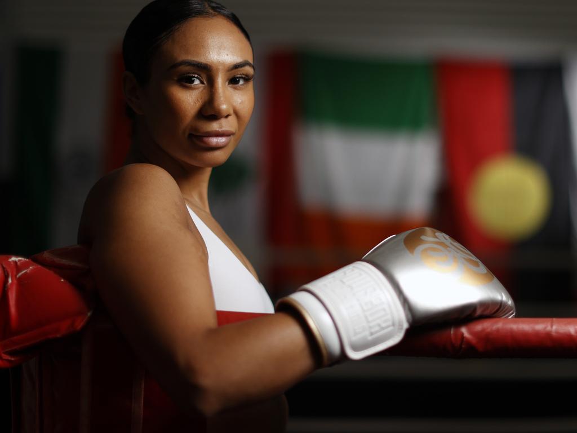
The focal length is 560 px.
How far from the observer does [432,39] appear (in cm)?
435

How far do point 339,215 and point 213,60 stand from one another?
335cm

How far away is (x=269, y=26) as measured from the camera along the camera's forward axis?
4410 millimetres

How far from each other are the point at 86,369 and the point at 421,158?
3707 millimetres

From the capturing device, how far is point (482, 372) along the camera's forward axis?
346 cm

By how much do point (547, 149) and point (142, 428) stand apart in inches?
163

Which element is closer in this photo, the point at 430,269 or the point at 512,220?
the point at 430,269

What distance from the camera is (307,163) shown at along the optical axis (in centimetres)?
411

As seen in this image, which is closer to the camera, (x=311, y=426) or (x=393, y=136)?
(x=311, y=426)

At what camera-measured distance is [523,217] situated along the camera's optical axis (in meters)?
4.09

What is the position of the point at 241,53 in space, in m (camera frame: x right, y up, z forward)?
(-0.07, 0.25, 0.84)

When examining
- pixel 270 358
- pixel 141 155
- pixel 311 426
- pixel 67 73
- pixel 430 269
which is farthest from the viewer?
pixel 67 73

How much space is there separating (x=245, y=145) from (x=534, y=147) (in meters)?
2.15

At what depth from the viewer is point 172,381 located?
563 mm

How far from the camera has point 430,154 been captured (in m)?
4.11

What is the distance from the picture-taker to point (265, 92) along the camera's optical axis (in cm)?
409

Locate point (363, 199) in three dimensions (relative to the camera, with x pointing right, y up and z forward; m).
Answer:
(0.56, 0.12, 4.15)

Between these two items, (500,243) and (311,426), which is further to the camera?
(500,243)

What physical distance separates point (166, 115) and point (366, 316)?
0.42 metres

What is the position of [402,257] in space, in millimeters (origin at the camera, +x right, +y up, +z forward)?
(139, -50, 681)

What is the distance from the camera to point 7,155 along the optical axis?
13.5 feet

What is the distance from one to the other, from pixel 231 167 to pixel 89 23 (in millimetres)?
1612

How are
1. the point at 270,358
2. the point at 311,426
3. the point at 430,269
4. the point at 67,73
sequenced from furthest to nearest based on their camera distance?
the point at 67,73, the point at 311,426, the point at 430,269, the point at 270,358
